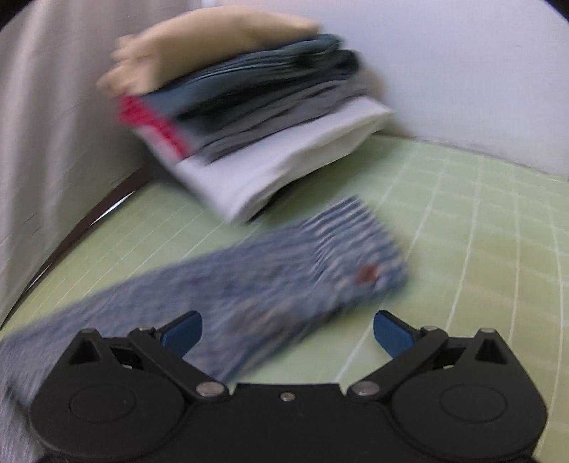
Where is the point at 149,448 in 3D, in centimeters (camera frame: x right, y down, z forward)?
(-2.6, 3.7, 3.4)

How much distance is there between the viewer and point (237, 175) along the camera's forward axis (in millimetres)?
199

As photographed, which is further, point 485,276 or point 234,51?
point 234,51

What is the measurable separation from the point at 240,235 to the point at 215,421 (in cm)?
20.1

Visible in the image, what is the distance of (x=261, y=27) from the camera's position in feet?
0.581

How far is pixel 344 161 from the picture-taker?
1.013 feet

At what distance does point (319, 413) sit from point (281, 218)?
20.6 cm

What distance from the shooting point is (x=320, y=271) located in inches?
6.68

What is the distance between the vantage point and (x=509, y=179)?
0.215 m

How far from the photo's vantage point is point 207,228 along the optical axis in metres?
0.262

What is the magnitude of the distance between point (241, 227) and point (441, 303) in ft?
0.596

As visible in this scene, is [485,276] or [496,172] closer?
[485,276]

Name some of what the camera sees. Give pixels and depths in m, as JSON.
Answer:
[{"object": "sleeve cuff", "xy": [359, 256], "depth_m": 0.163}]

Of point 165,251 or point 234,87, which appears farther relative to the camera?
point 165,251

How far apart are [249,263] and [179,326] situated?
0.099 m

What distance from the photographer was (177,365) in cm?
6.4

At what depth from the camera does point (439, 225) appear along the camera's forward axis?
0.193 meters

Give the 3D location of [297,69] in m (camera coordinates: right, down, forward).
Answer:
(0.008, -0.171, 0.215)
